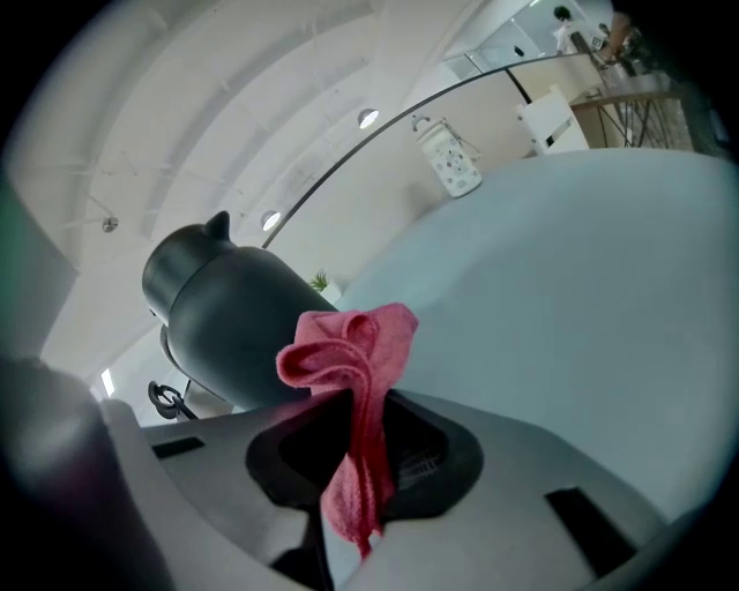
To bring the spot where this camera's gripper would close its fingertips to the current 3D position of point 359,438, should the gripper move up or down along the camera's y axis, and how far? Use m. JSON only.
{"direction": "down", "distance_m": 0.027}

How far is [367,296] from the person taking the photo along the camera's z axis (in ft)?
1.073

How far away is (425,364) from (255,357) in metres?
0.131

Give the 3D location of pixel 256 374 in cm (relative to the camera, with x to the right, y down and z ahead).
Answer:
(-7.8, 5.0, 10.5)

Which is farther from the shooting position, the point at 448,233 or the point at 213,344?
the point at 448,233

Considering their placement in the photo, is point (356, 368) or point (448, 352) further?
point (448, 352)

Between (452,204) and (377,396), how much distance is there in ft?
1.304

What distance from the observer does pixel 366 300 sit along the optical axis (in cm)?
31.8

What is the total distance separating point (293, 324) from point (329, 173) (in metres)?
0.427

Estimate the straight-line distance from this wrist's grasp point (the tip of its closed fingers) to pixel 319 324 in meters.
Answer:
0.046

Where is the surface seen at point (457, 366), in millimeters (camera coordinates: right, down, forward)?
(67, 47, 117)

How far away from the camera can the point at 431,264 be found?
0.779 feet

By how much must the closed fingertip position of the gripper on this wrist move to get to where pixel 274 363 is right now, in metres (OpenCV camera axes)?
(-0.060, -0.011, 0.004)

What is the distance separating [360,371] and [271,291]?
0.269ft

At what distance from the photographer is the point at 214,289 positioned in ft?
0.295

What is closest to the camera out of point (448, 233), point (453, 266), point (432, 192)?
point (453, 266)

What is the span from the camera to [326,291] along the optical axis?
0.432 metres

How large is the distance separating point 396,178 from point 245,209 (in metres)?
5.067

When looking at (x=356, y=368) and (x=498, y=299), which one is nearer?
(x=356, y=368)

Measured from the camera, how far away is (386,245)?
1.507 ft

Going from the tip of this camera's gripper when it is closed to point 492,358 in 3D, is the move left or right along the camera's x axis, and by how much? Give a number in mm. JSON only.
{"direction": "right", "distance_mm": 92}

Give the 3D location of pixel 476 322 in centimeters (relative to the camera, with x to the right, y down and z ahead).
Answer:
(8.9, 1.6, 12.9)

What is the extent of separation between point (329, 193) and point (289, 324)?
0.400 meters

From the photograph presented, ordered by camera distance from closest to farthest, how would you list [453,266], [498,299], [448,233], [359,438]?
[359,438]
[498,299]
[453,266]
[448,233]

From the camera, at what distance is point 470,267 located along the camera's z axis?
0.175 meters

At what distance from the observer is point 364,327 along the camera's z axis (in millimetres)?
106

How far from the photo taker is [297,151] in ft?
10.907
